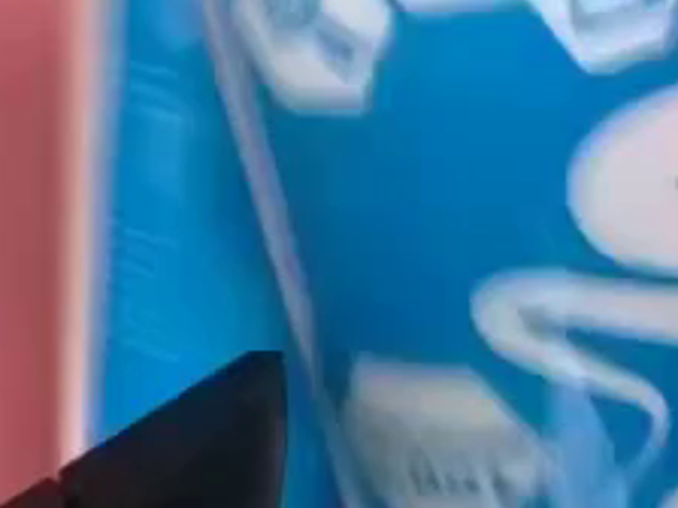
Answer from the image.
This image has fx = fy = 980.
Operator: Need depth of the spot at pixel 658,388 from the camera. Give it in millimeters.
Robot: The camera is 88 millimeters from the spot at pixel 658,388.
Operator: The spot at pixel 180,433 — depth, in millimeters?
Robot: Around 83 millimeters.
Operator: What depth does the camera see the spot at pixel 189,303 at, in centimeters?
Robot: Around 12.0 centimeters.
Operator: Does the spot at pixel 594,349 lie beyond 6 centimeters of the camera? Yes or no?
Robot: Yes.
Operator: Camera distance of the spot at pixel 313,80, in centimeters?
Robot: Depth: 8.4 centimeters.
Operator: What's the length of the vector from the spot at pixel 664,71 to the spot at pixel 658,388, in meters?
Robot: Estimated: 0.029 meters.
